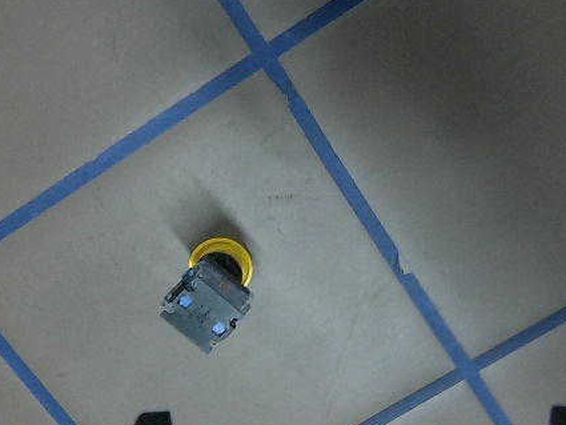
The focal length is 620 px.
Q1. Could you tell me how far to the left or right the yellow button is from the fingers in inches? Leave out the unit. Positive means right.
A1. -2.4

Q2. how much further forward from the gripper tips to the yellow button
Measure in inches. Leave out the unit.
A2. 5.7

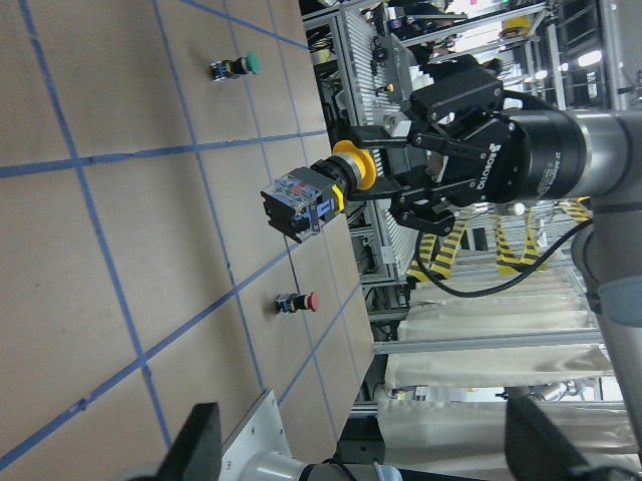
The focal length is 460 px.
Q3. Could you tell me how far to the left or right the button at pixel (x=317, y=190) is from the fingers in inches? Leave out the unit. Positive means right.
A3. -0.7

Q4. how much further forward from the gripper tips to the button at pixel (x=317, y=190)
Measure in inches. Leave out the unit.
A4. 8.3

